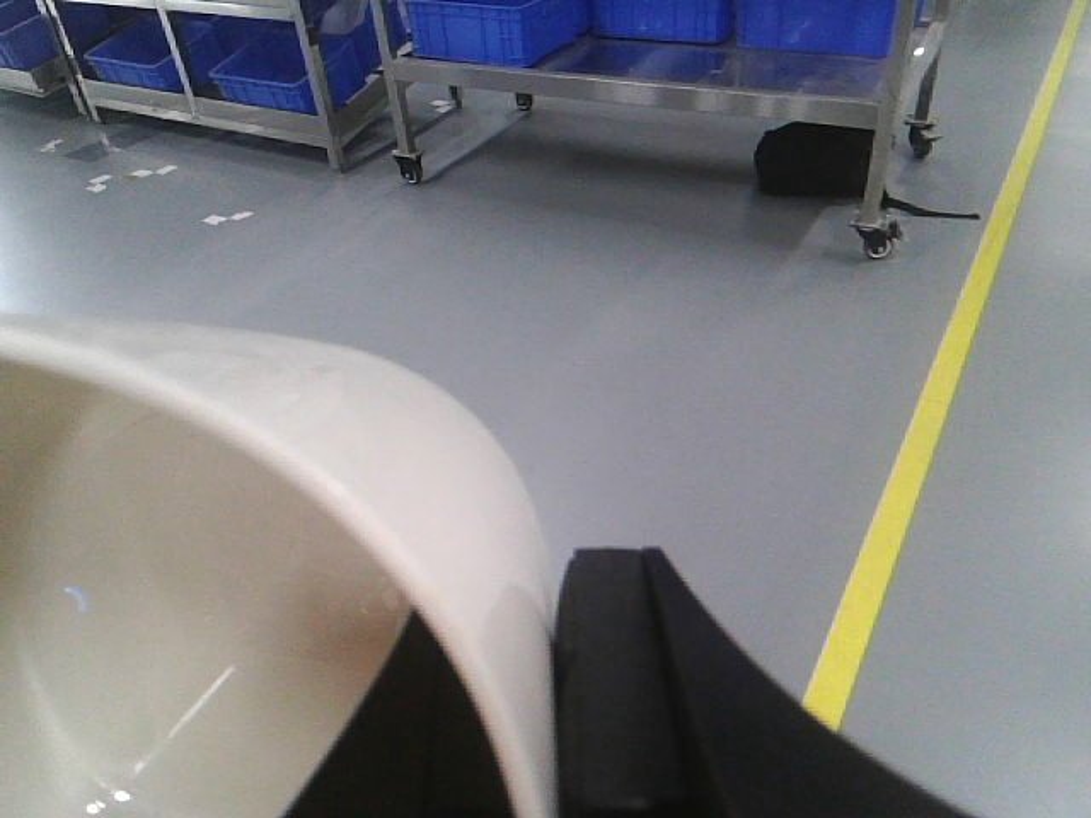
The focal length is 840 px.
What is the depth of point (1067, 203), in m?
2.24
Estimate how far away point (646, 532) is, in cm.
142.1
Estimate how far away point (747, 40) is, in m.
2.33
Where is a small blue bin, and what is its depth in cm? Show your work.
Pixel: (498, 33)
Edge pixels: (413, 33), (575, 33)
Apparent size = 575 - 413 = 162 px
Real size ≈ 47.0 cm
Depth = focal length * real size / apparent size = 840 * 47.0 / 162 = 243.7 cm
